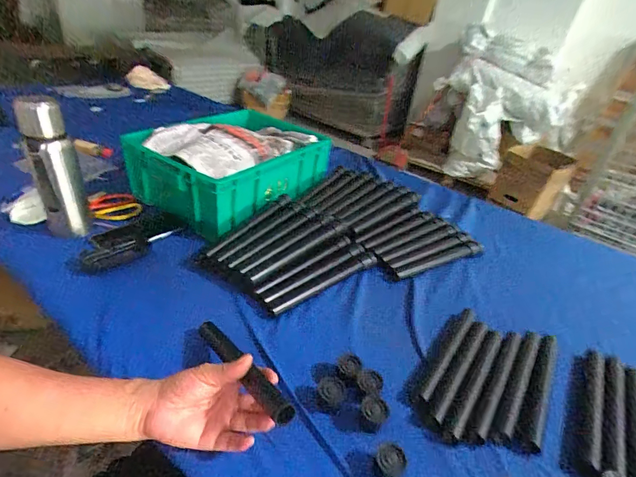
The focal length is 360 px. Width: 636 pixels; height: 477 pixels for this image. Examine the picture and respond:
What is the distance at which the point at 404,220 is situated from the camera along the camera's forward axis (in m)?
0.843

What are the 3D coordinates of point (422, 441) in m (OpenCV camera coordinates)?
(0.125, 0.242, 0.427)

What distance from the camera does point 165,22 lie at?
2.390 meters

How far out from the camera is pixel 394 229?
818 millimetres

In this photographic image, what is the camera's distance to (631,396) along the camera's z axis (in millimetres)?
503

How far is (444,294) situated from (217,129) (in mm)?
584

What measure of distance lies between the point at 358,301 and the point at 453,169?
2.289m

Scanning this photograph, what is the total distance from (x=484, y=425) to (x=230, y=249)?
1.508ft

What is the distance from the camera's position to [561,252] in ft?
2.776

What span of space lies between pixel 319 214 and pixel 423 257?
9.26 inches

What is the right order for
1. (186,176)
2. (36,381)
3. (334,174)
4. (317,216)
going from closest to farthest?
(36,381)
(186,176)
(317,216)
(334,174)

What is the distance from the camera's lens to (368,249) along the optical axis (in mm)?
736

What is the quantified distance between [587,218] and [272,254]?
2.268 metres

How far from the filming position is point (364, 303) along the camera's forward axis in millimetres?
613

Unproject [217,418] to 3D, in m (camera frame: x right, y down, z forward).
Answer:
(-0.114, 0.205, 0.404)

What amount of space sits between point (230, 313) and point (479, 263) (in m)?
0.519

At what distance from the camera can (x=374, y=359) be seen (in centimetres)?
49.5

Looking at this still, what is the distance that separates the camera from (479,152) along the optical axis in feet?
7.806

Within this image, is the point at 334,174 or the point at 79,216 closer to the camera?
the point at 79,216

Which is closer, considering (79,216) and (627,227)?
(79,216)

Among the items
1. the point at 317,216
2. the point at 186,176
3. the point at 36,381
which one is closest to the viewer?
the point at 36,381

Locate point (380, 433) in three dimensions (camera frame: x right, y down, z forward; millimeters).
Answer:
(74, 232, 424)

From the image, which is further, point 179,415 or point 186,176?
point 186,176
